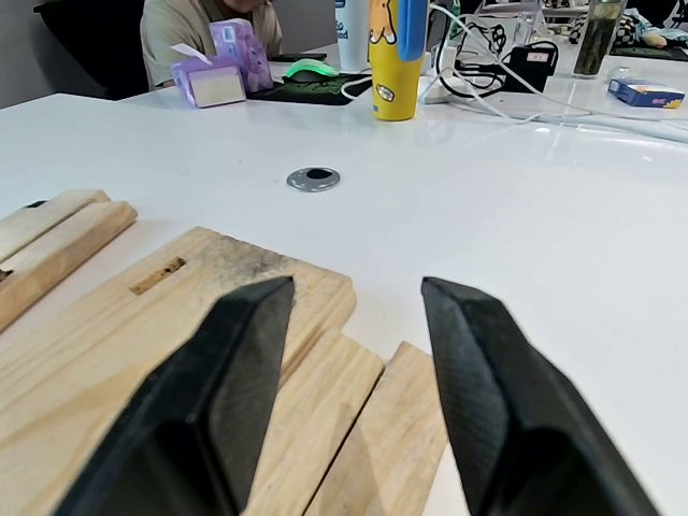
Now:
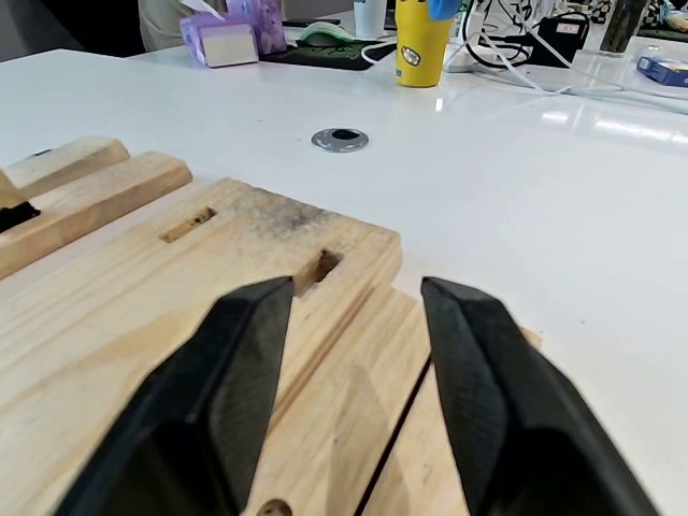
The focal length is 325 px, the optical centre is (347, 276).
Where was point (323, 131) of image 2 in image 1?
[298, 171]
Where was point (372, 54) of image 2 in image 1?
[351, 90]
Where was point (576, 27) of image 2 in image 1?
[545, 55]
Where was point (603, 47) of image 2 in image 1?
[577, 70]
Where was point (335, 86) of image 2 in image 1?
[316, 123]
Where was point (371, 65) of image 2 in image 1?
[350, 100]
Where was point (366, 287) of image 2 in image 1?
[314, 332]
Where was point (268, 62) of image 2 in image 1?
[255, 100]
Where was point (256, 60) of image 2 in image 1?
[243, 99]
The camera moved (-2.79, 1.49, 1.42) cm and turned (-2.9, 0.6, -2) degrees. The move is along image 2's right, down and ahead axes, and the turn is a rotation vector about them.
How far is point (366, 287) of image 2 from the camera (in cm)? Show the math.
In image 1: (314, 332)
Lens distortion: small
Corrected for the turn = (314, 332) rotated by (2.9, -0.6, 2) degrees = (309, 314)
Disparity in x = 309 - 366 = -57 px
Pixels from centre = 309 - 347 = -38 px
Depth = (focal length * move right - pixels from centre * move ahead) / disparity = (325 * (-2.79) - (-38) * 1.42) / (-57) = (-906.75 - (-53.96)) / (-57) = -852.79 / (-57) = 15.0 cm
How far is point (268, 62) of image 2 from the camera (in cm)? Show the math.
In image 1: (255, 100)
Lens distortion: small
Corrected for the turn = (255, 100) rotated by (2.9, -0.6, 2) degrees = (255, 74)
Disparity in x = 255 - 268 = -13 px
Pixels from centre = 255 - 347 = -92 px
Depth = (focal length * move right - pixels from centre * move ahead) / disparity = (325 * (-2.79) - (-92) * 1.42) / (-13) = (-906.75 - (-130.64)) / (-13) = -776.11 / (-13) = 59.7 cm
